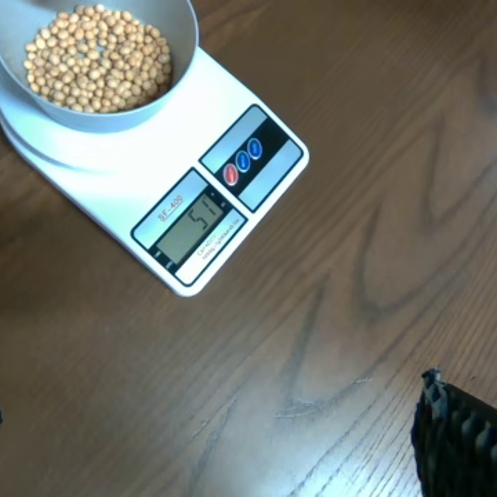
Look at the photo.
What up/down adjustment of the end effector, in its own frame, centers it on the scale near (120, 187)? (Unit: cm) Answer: Down 2.4 cm
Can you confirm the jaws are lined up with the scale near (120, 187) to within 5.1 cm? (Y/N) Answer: N
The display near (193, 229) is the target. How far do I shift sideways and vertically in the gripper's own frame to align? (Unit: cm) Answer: Left 1.0 cm, then down 5.3 cm
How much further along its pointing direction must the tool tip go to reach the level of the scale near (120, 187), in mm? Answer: 220 mm
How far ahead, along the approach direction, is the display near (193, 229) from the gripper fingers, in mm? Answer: 215 mm
